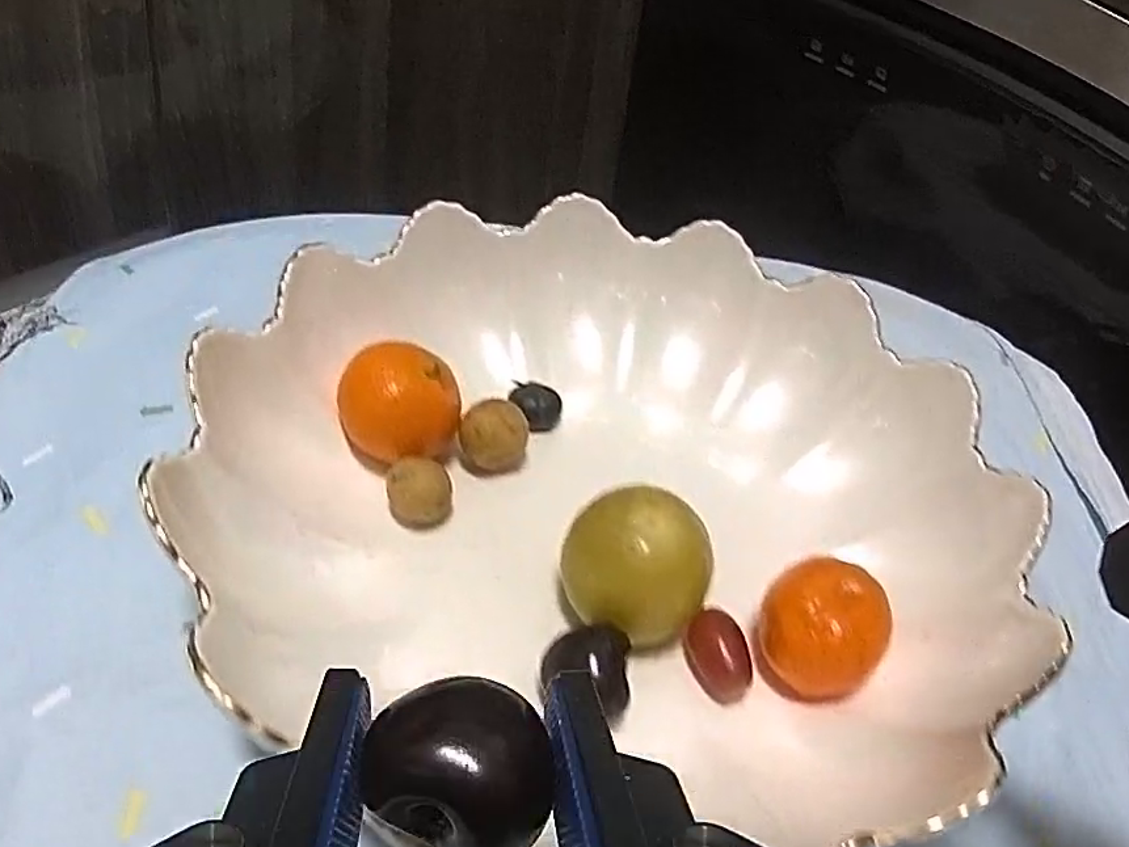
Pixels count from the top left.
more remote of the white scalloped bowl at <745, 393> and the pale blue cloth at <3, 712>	the white scalloped bowl
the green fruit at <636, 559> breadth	5 cm
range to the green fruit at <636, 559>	23 cm
